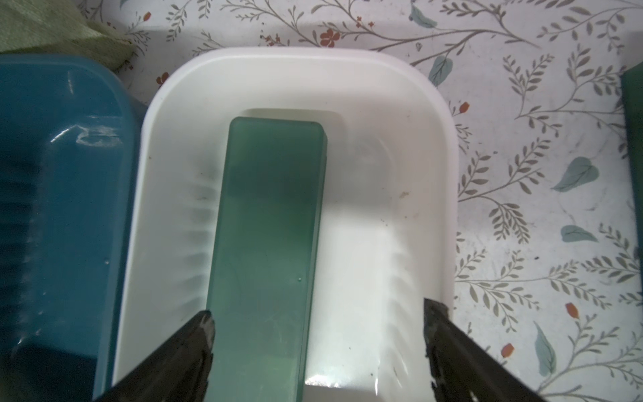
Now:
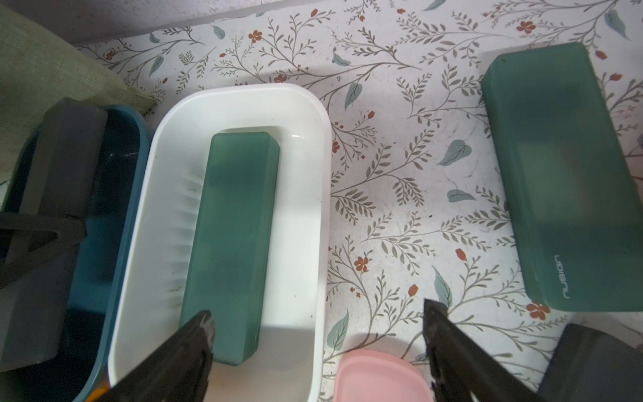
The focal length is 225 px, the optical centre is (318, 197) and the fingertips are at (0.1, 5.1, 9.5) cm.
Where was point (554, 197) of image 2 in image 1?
out of view
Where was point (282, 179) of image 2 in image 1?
[332, 189]
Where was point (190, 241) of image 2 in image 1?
[204, 269]
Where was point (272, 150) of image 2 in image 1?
[324, 150]
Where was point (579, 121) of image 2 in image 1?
out of view
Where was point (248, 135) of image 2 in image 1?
[290, 125]
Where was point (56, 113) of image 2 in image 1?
out of view
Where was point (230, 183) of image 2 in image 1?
[259, 193]
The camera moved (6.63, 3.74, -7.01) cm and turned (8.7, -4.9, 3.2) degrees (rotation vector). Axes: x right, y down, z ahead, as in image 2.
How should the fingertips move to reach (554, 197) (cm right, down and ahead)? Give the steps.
Match in image 1: out of view, so can't triangulate
Depth by eye ≈ 17.6 cm
Right of the camera = (x - centre x) · depth / focal length = (554 - 318) · 17.6 / 225 = 18.5 cm
Down from the camera = (y - centre y) · depth / focal length = (197 - 197) · 17.6 / 225 = 0.0 cm
From the fingertips = (right, down, depth) - fingertips = (18.5, 0.0, 17.6) - (0.1, 5.1, 9.5) = (18.4, -5.1, 8.1) cm
Between the fingers? no
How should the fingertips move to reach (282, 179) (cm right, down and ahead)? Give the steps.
Match in image 1: (332, 189)
Lens distortion: small
With the camera's turn undone = (332, 189) rotated by (-8.7, 4.9, -3.2) degrees = (352, 222)
Parallax in x = 352 - 282 = 70 px
Pixels from centre = 352 - 318 = 34 px
Depth = (focal length · move right - pixels from centre · move ahead) / parallax = (225 · 6.63 - 34 · (-7.01)) / 70 = (1491.75 - (-238.34)) / 70 = 1730.09 / 70 = 24.7 cm
Right of the camera ≈ -4.0 cm
Down from the camera ≈ -1.8 cm
From the fingertips = (right, down, depth) - fingertips = (-4.0, -1.8, 24.7) - (0.1, 5.1, 9.5) = (-4.1, -6.9, 15.2) cm
Between the fingers? no
